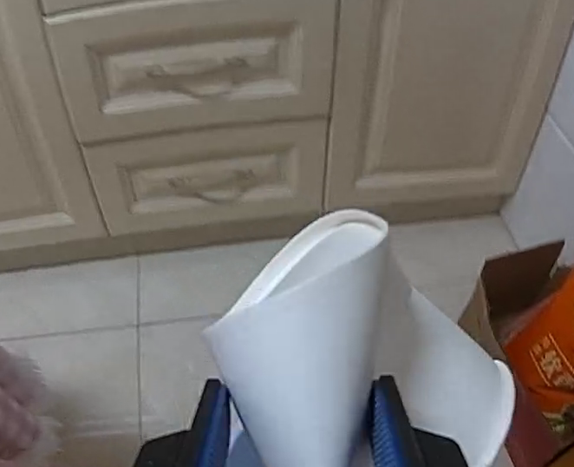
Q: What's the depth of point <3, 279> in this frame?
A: ~100.4 cm
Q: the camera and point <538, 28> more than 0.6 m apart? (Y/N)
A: Y
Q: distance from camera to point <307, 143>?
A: ~89.3 cm
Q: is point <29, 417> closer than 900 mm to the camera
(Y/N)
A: Y
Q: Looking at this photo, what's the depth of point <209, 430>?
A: ~9.6 cm
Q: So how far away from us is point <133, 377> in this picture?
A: ~87.5 cm
